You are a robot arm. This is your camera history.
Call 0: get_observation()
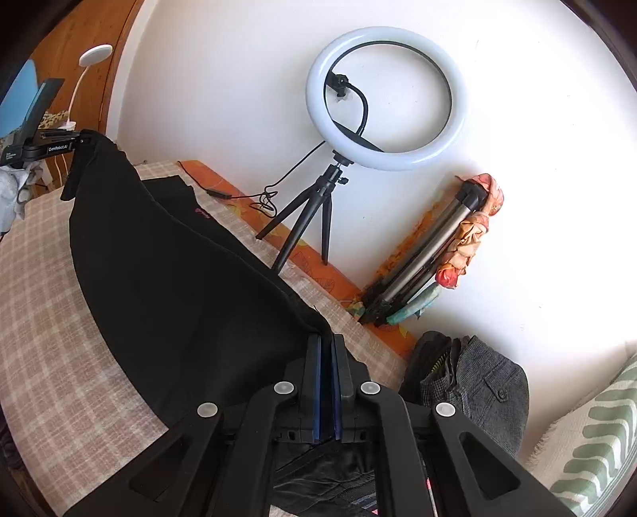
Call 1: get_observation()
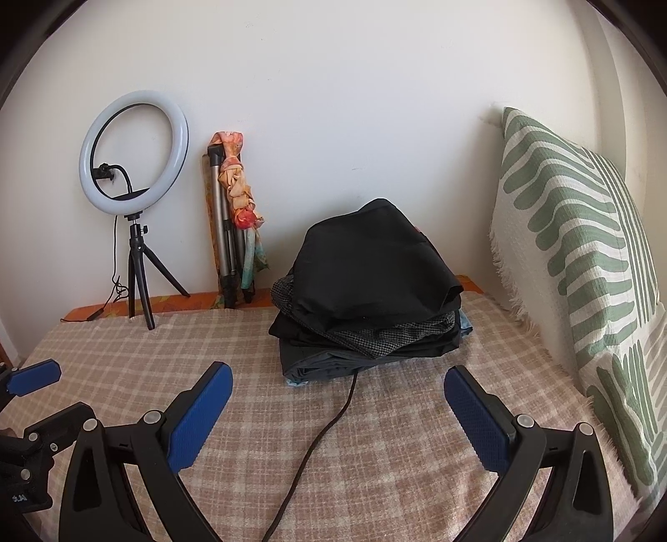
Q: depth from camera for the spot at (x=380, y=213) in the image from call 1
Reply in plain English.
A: The spot at (x=380, y=213) in the image from call 1 sits about 0.390 meters away.
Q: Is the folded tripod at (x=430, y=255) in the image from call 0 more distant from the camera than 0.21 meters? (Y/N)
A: Y
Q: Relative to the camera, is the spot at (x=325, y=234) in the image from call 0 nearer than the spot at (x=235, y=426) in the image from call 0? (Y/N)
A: N
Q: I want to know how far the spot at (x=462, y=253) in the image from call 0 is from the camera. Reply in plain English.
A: The camera is 0.311 meters from the spot at (x=462, y=253) in the image from call 0.
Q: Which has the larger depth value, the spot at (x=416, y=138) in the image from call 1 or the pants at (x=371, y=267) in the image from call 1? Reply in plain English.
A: The spot at (x=416, y=138) in the image from call 1 lies farther out.
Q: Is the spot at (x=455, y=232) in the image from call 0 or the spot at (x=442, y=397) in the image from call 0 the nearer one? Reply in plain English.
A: The spot at (x=442, y=397) in the image from call 0 is nearer the lens.
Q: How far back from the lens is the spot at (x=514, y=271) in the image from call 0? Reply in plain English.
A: Depth: 0.328 meters.
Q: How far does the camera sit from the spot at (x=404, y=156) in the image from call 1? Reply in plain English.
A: Estimated at 0.438 meters.
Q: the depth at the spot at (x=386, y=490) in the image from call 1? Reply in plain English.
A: 0.186 meters, roughly.
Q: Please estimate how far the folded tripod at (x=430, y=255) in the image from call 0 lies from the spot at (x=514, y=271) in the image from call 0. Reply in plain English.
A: 0.175 meters
